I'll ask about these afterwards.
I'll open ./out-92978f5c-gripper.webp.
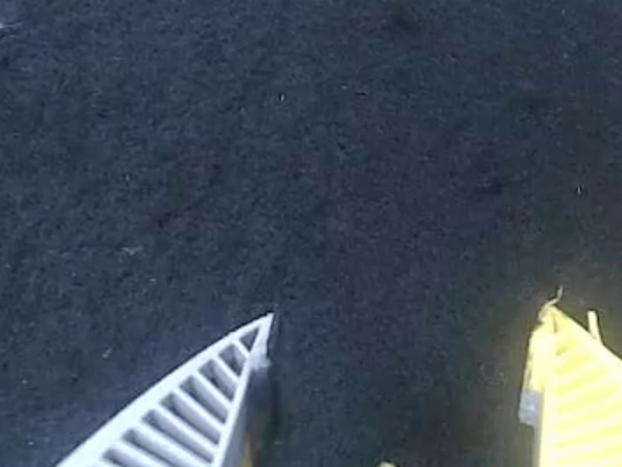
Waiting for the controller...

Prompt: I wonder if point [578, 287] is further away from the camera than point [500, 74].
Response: No.

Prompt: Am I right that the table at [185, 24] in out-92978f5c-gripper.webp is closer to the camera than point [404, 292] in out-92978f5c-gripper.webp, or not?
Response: No.

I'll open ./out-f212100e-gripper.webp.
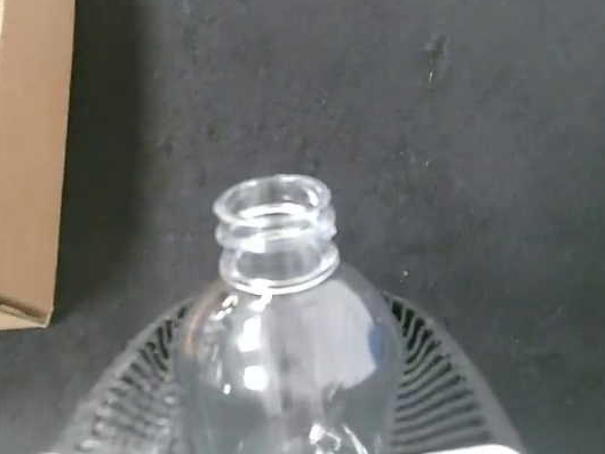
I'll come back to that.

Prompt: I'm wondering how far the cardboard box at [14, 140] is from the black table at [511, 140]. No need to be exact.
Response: 16 cm.

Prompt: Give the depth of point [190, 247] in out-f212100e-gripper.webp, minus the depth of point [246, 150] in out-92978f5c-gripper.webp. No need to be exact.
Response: -4 cm.

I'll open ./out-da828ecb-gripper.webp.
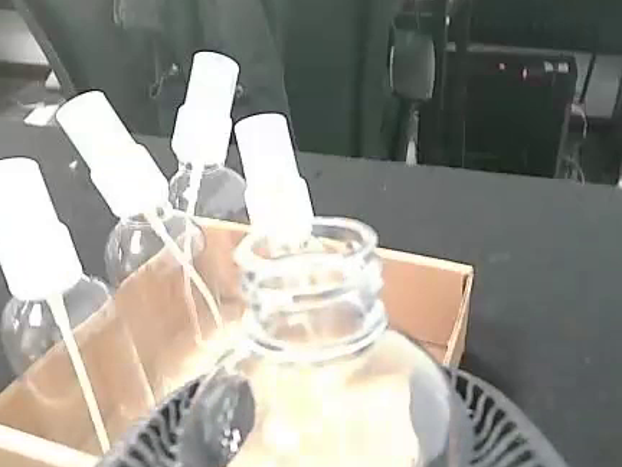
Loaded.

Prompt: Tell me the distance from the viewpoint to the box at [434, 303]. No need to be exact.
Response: 31 cm.

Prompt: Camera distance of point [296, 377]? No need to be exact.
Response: 10 cm.

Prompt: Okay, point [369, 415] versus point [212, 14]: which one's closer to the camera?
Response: Point [369, 415].

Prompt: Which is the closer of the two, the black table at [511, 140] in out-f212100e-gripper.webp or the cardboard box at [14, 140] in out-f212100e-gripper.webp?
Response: The cardboard box.

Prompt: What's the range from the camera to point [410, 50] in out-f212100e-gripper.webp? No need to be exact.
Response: 21 cm.

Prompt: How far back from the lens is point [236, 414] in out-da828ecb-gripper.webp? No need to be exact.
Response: 10 cm.

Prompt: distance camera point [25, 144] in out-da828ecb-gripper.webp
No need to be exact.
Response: 53 cm.

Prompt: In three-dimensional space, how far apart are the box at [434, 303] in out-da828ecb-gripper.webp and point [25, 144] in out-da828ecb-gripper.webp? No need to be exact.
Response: 37 cm.

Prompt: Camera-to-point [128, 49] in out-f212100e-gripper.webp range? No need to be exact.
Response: 22 cm.

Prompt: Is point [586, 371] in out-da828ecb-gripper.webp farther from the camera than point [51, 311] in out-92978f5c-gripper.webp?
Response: Yes.

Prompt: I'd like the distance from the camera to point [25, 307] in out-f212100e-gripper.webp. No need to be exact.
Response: 16 cm.

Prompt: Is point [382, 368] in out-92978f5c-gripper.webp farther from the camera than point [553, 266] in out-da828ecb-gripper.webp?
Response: No.

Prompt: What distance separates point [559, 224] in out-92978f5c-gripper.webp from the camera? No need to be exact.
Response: 21 cm.

